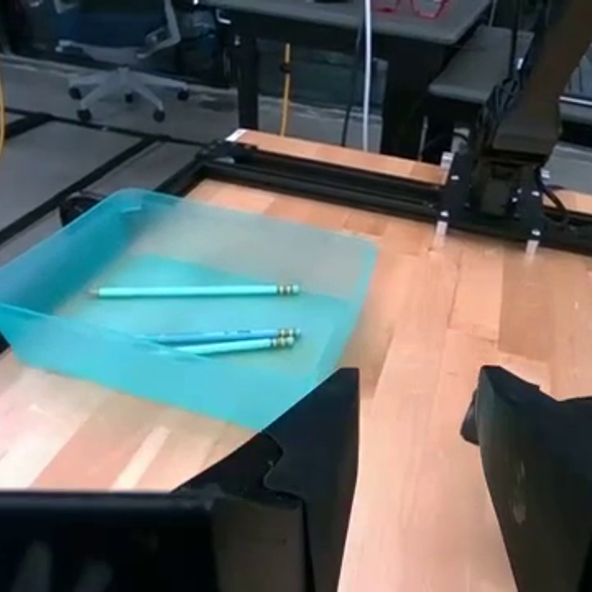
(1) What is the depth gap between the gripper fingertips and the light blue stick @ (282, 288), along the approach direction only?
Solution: approx. 15.4 in
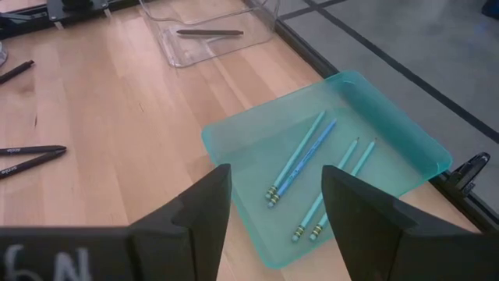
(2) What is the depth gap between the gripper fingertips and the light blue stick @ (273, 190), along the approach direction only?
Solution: approx. 7.7 in
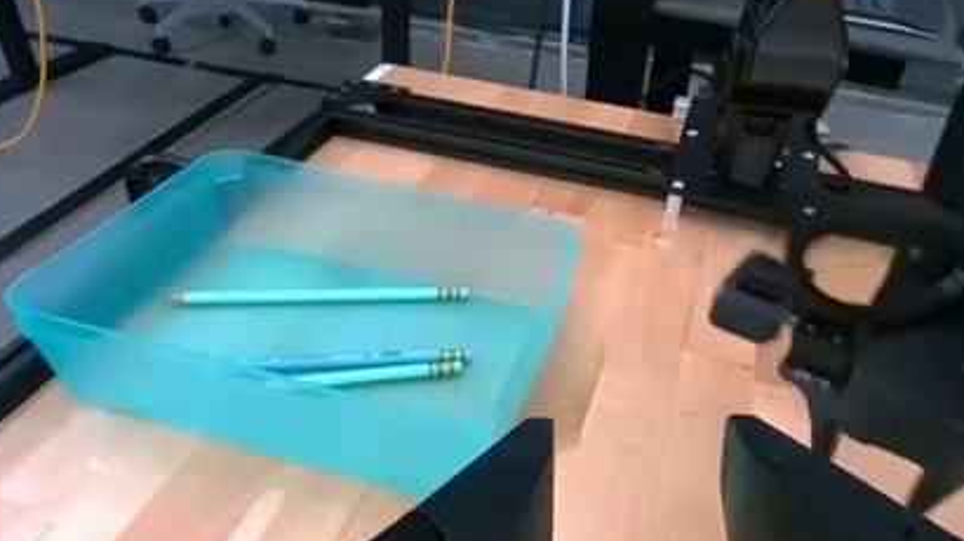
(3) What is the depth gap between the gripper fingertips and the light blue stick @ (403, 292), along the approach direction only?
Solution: approx. 15.2 in
